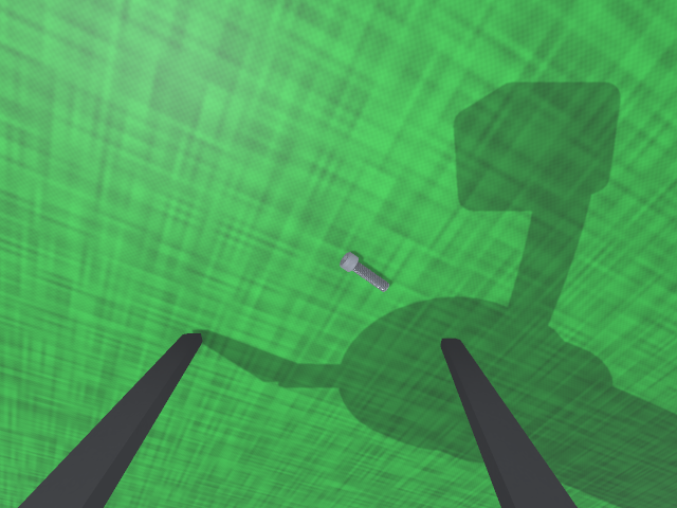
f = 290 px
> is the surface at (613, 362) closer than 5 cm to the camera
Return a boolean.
False
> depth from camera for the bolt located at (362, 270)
~10.2 cm.
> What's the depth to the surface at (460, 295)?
~11.2 cm.
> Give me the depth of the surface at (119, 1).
~7.4 cm.
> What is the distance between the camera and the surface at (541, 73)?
~8.1 cm.
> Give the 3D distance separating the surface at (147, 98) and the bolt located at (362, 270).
~8.2 cm.
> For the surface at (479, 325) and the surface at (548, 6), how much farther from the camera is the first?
~4.4 cm.
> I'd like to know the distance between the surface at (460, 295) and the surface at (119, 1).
~13.5 cm.
